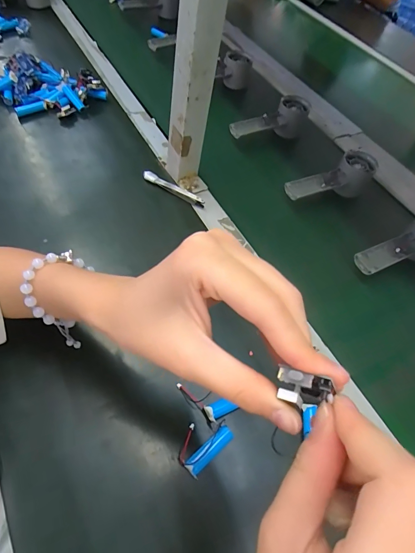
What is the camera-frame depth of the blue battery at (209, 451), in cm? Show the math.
Opposite edges: (229, 428), (188, 471)
True size across the view ~ 5.6 cm
Size in the image = sqrt((229 - 188)**2 + (471 - 428)**2) = 59 px
Focal length ~ 320 px
Distance = focal length * true size / size in the image = 320 * 5.6 / 59 = 30.4 cm
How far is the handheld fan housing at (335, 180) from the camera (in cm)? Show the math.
Opposite edges: (292, 200), (374, 158)
True size across the view ~ 15.0 cm
Size in the image = sqrt((374 - 292)**2 + (200 - 158)**2) = 92 px
Distance = focal length * true size / size in the image = 320 * 15.0 / 92 = 52.2 cm
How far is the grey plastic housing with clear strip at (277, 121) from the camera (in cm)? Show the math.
Opposite edges: (236, 138), (307, 102)
True size across the view ~ 14.9 cm
Size in the image = sqrt((307 - 236)**2 + (138 - 102)**2) = 80 px
Distance = focal length * true size / size in the image = 320 * 14.9 / 80 = 59.6 cm
